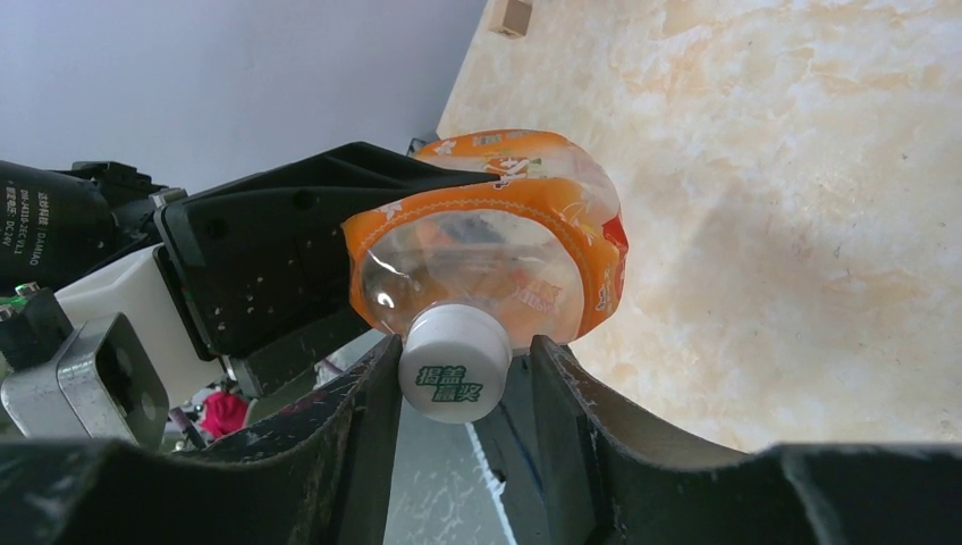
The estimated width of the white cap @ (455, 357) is 3 cm.
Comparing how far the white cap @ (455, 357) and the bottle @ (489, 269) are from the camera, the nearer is the white cap.
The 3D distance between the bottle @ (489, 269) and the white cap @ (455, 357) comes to 4 cm.
